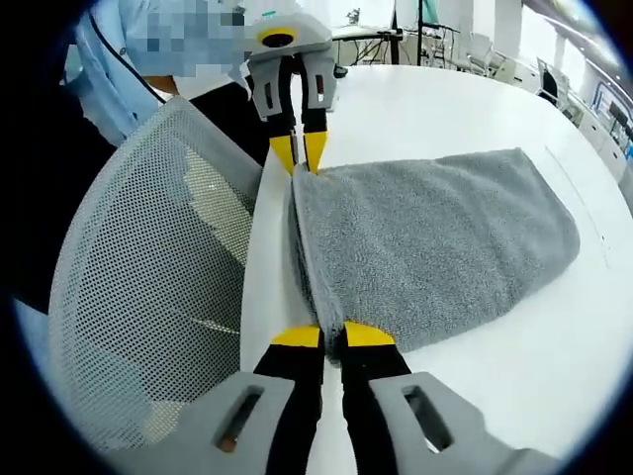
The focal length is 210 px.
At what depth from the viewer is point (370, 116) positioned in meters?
0.310

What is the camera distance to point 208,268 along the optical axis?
0.194m

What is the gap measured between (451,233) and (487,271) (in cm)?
4.6

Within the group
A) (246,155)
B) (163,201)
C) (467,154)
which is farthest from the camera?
(246,155)

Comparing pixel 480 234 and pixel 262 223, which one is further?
pixel 262 223

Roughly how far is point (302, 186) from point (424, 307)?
140mm

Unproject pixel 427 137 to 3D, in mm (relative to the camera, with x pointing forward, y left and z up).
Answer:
(263, -151, 141)

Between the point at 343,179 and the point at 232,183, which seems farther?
the point at 232,183

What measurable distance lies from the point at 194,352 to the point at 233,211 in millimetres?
172

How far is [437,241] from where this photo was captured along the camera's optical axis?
0.498ft

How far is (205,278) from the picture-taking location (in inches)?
7.39

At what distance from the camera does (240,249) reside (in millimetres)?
235

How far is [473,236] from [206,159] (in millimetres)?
295

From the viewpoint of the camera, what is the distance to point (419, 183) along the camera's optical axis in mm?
186

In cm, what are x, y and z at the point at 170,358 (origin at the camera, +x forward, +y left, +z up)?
(12.5, 14.4, -11.8)

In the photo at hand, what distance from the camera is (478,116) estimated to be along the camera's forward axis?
290 millimetres

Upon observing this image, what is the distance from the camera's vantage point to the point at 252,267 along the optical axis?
197mm
